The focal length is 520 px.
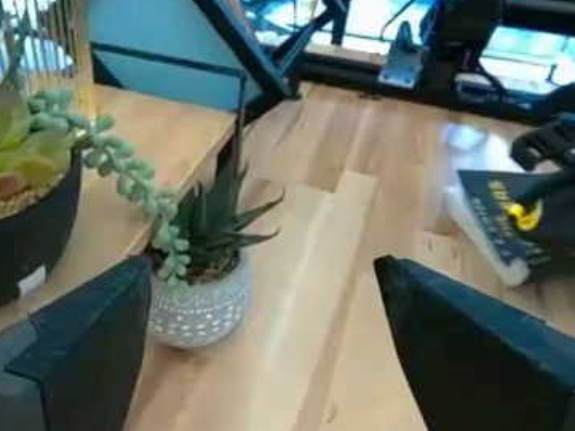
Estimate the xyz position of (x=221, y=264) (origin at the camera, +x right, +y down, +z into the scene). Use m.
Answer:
(-0.049, 0.035, 0.371)

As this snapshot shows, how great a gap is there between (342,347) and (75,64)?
28.6cm

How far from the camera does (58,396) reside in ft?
0.20

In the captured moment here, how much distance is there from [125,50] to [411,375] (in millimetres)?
345

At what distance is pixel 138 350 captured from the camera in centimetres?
9.3

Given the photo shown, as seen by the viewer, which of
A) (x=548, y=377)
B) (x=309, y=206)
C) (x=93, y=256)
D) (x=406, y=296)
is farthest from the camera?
(x=309, y=206)

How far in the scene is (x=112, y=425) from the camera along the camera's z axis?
81 mm

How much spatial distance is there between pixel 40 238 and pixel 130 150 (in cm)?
7.8

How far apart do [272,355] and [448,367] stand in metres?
0.33

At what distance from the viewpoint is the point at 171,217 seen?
27.9cm

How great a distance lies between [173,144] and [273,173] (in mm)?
271

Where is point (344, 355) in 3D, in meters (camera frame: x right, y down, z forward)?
(0.042, 0.108, 0.413)

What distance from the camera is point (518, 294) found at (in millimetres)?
486

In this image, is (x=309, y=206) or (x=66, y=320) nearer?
(x=66, y=320)

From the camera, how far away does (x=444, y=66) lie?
0.75m

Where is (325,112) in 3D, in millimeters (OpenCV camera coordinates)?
(50, -144, 726)

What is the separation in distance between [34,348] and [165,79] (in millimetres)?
376

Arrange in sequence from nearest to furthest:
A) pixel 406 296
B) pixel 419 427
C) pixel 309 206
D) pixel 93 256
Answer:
pixel 406 296 → pixel 93 256 → pixel 419 427 → pixel 309 206

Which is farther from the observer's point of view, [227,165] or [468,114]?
[468,114]

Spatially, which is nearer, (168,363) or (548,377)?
(548,377)

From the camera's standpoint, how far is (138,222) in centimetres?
26.7

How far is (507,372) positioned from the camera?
7.3cm

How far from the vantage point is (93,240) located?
0.819 feet
